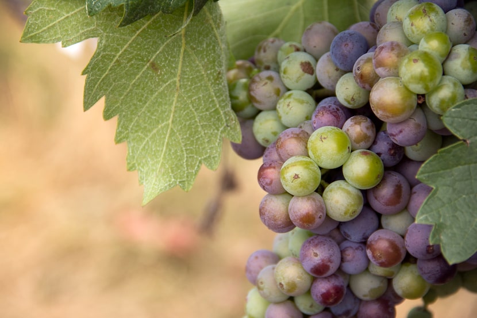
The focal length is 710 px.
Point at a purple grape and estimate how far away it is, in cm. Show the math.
Location: (389, 194)
Edge pixels: (374, 210), (405, 177)
Size in the image = sqrt((405 - 374)^2 + (210 - 177)^2) = 45 px
Real size: about 1.3 cm
Depth = focal length * real size / size in the image = 710 * 1.3 / 45 = 20.5 cm
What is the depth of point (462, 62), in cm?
19.7
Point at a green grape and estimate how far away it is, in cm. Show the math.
Location: (392, 100)
Edge pixels: (373, 86), (411, 114)
Size in the image = sqrt((411 - 373)^2 + (114 - 86)^2) = 47 px
Real size: about 1.3 cm
Depth = focal length * real size / size in the image = 710 * 1.3 / 47 = 19.6 cm
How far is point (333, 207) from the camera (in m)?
0.21
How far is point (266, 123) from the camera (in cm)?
24.5
